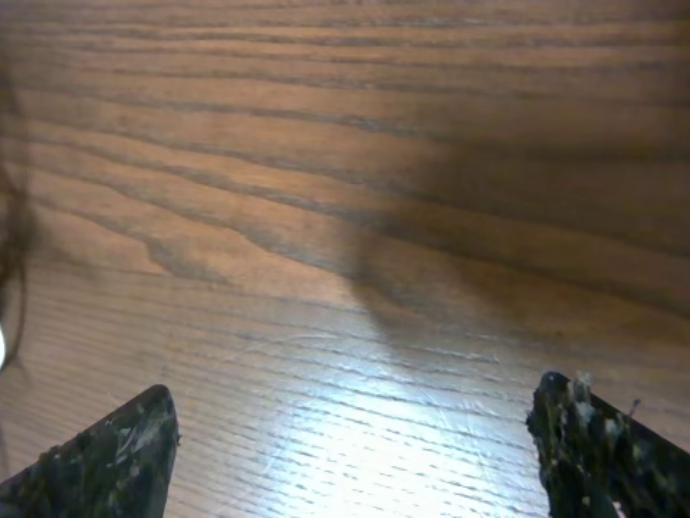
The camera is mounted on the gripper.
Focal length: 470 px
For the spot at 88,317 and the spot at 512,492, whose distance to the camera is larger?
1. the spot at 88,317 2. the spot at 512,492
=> 1
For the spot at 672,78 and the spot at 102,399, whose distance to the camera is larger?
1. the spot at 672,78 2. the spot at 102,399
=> 2
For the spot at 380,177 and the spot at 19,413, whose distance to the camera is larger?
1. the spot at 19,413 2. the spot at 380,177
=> 1
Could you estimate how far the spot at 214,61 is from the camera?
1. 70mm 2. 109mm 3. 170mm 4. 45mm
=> 3
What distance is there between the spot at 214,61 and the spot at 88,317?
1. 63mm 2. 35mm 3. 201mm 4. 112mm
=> 4
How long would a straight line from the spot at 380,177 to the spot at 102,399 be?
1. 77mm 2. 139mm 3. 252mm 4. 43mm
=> 2
